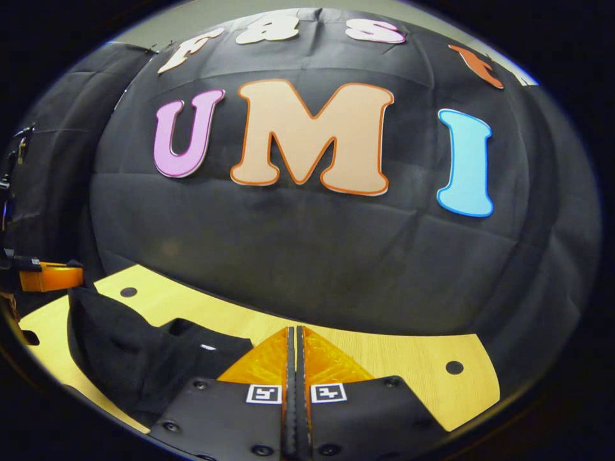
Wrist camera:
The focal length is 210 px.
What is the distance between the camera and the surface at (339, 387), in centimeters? 6.2 centimeters
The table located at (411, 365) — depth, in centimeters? 30.7 centimeters
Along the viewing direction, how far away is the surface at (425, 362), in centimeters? 31.3 centimeters
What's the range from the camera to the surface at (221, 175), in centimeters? 50.4 centimeters
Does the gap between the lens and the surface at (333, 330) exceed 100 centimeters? No
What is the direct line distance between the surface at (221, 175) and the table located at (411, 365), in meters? 0.673 meters
